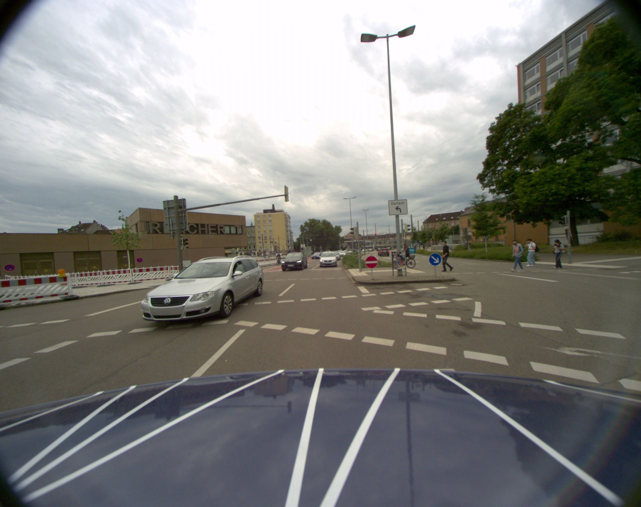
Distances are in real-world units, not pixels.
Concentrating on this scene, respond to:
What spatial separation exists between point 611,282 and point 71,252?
122ft

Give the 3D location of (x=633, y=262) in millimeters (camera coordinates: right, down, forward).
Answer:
(19287, 410, 13922)

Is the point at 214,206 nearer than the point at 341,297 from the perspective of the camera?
No

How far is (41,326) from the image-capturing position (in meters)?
6.08

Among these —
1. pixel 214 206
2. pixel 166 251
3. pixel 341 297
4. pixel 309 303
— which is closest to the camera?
pixel 309 303

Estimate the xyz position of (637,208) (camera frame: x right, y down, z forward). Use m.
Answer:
(22.55, -3.38, 16.06)

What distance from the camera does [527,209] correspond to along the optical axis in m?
23.5

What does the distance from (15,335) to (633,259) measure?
29.9 metres

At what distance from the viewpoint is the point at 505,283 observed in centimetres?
978

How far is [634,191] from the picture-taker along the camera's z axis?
1616cm

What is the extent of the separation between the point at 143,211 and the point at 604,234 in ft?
182

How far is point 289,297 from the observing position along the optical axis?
8554 mm

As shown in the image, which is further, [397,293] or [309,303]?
[397,293]

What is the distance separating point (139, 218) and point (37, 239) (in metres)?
7.46

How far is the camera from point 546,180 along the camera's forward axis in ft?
63.0

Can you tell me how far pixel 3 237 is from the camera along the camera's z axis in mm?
18359

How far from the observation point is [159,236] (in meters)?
26.2

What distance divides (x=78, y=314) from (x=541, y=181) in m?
30.7

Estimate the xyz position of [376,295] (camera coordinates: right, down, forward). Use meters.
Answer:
(1.97, 1.44, 8.19)

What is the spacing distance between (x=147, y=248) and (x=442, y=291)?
29499mm

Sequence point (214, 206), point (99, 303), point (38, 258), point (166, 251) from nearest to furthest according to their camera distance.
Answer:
point (99, 303) < point (214, 206) < point (38, 258) < point (166, 251)

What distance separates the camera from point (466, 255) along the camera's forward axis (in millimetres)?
26371

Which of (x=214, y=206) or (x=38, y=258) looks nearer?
(x=214, y=206)
